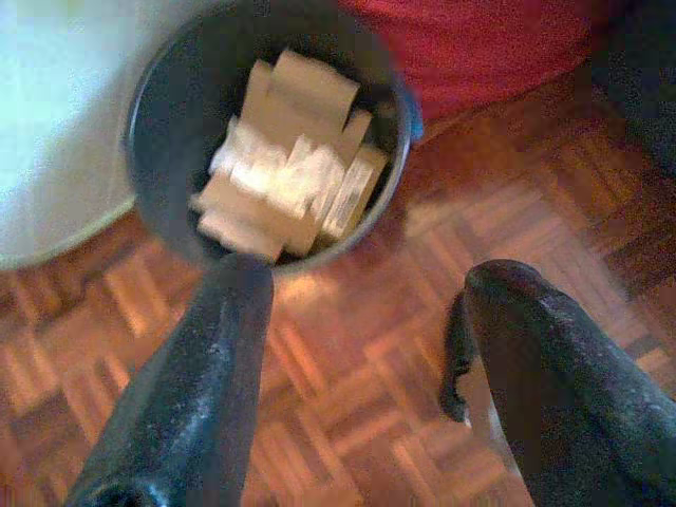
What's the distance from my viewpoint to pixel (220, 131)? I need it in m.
0.548 metres

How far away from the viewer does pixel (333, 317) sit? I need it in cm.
65.8 centimetres

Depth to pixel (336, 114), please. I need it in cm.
49.5 centimetres

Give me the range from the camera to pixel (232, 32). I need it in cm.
45.0 centimetres

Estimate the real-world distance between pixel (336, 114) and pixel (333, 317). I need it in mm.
307 millimetres

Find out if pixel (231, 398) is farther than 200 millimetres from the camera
nope

